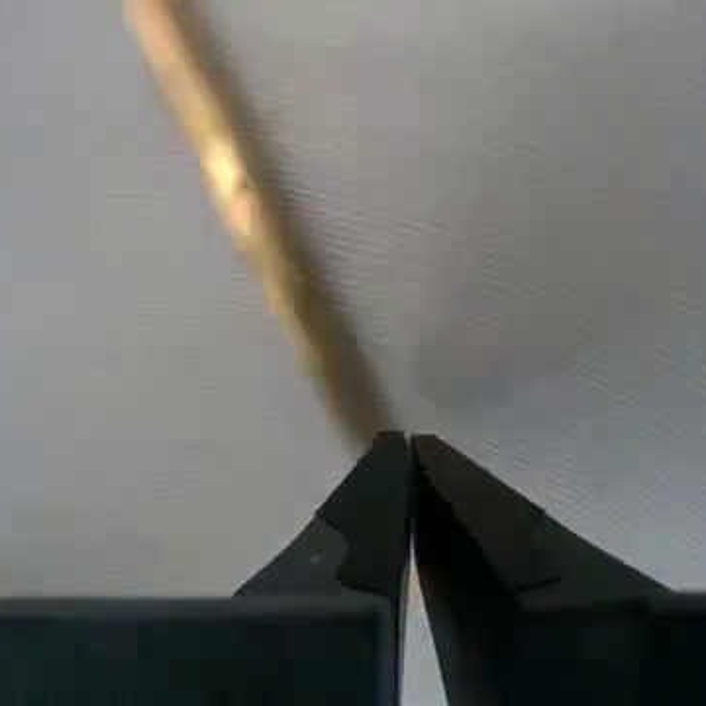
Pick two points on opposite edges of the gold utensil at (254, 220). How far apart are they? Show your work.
True size: about 1.1 cm
Opposite edges: (232, 231), (280, 208)
Apparent size = sqrt((280 - 232)^2 + (231 - 208)^2) = 53 px
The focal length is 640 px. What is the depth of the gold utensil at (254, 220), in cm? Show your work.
Distance from the camera = focal length * true size / apparent size = 640 * 1.1 / 53 = 13.3 cm
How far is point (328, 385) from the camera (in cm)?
13.3
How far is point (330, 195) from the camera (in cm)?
11.6
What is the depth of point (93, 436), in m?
0.169
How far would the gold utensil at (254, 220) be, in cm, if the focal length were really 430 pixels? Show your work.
Distance from the camera = focal length * true size / apparent size = 430 * 1.1 / 53 = 8.9 cm
